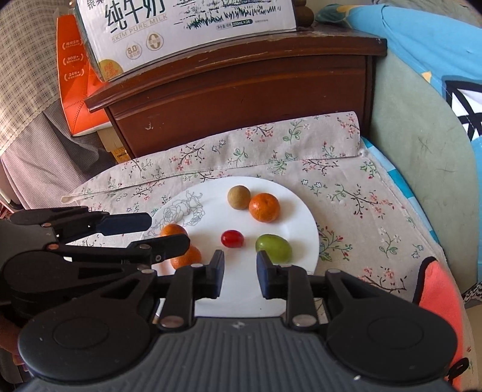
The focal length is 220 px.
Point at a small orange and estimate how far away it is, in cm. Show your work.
Position in the image: (265, 208)
Opposite edges: (248, 207), (280, 207)
Size in the image = 280 - 248 = 32 px
Real size: about 3.4 cm
Distance = focal length * real size / size in the image = 220 * 3.4 / 32 = 23.4 cm
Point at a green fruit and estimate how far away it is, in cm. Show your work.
Position in the image: (276, 247)
Opposite edges: (258, 237), (290, 259)
Size in the image = sqrt((290 - 258)^2 + (259 - 237)^2) = 39 px
Real size: about 3.7 cm
Distance = focal length * real size / size in the image = 220 * 3.7 / 39 = 20.9 cm
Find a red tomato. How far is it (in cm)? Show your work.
Position in the image: (231, 238)
Opposite edges: (220, 238), (243, 238)
Size in the image = 243 - 220 = 23 px
Real size: about 2.4 cm
Distance = focal length * real size / size in the image = 220 * 2.4 / 23 = 23.0 cm
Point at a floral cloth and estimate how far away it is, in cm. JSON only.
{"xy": [372, 233], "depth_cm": 21.9}
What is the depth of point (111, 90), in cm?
27.4
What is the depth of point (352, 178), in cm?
28.2
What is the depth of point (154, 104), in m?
0.31
